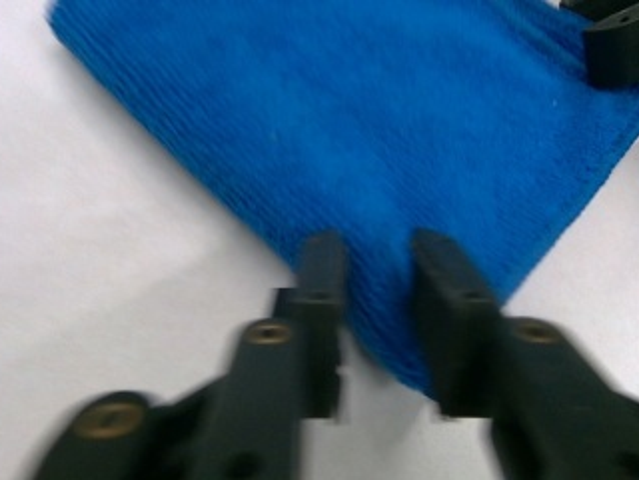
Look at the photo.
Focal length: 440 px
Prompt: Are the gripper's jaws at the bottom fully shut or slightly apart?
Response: Slightly apart

Prompt: quick check: the point at (446,25) or the cloth at pixel (356,121) closer to cam? Use a full sentence.
Response: From the camera's viewpoint, the closer of the point at (446,25) and the cloth at pixel (356,121) is the cloth at pixel (356,121).

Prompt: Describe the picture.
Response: A blue cloth lies over a white surface, with one corner between the black jaws of a gripper and another black part touching it at the top right.

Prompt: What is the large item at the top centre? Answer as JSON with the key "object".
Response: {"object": "blue cloth"}

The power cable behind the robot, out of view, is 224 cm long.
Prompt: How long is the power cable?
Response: 224 cm

Prompt: Does the gap between the lens and the point at (536,233) exceed 19 centimetres? Yes or no?
Response: No

Prompt: Measure how far the point at (292,65) and the cloth at pixel (356,121) are from each other. Use a full sentence.
Response: Measured point to point, the point at (292,65) and the cloth at pixel (356,121) are 2.7 centimetres apart.

Prompt: Is the point at (536,351) nearer to the point the photo was taken from than the point at (362,175)? Yes or no?
Response: Yes

